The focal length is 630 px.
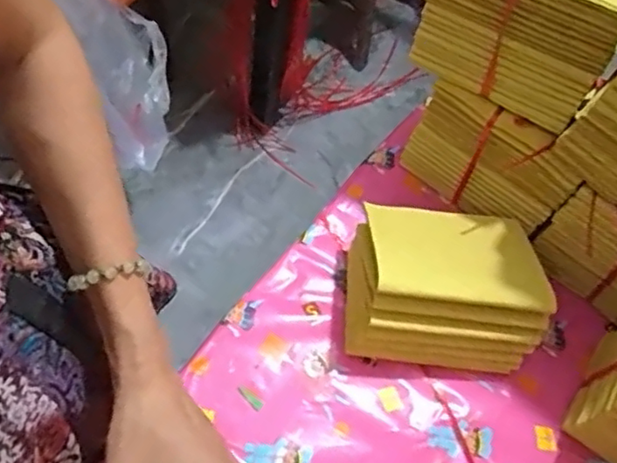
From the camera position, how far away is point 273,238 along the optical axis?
4.963 feet

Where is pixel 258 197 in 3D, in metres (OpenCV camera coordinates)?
(-0.125, -0.085, 1.556)

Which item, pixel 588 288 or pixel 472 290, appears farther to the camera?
pixel 588 288

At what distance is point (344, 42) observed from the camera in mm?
1757

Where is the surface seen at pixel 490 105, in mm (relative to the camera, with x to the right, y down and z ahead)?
(171, -119, 586)

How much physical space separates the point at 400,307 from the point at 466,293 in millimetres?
57

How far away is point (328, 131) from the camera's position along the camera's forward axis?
1.679 m

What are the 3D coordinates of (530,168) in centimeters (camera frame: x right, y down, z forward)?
(21.1, -6.1, 60.0)

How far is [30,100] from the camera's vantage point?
14.48 inches

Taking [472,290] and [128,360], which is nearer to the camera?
[128,360]

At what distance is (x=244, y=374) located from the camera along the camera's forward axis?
0.594 m

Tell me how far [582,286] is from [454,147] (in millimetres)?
188

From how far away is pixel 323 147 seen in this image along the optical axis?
5.442 ft

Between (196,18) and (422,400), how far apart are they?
1587 mm

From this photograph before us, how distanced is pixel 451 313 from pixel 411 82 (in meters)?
1.281

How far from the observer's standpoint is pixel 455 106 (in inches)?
23.86

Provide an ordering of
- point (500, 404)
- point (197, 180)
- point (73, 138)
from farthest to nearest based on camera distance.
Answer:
1. point (197, 180)
2. point (500, 404)
3. point (73, 138)

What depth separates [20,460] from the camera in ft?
1.251

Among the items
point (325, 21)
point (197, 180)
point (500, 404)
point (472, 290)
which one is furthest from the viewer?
point (325, 21)

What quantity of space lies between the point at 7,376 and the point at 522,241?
450 millimetres

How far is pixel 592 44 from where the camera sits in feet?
1.597

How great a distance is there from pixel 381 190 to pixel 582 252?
21.5cm

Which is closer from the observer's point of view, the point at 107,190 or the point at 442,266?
the point at 107,190
